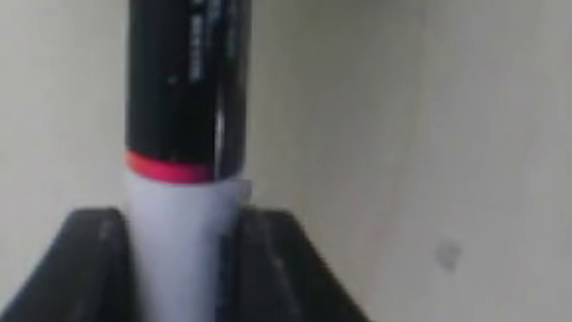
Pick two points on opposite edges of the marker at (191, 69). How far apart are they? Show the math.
Physical size ≈ 1.3 cm
Opposite edges: (129, 69), (247, 70)
Size in the image = √((247 - 129)² + (70 - 69)²) = 118 px
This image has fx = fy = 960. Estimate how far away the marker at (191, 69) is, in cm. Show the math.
Depth = focal length · physical size / size in the image = 960 · 1.3 / 118 = 10.6 cm
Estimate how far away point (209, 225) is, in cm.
10.4
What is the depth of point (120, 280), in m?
0.10
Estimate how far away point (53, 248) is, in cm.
10.3
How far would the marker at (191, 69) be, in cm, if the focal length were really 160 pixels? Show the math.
Depth = focal length · physical size / size in the image = 160 · 1.3 / 118 = 1.8 cm
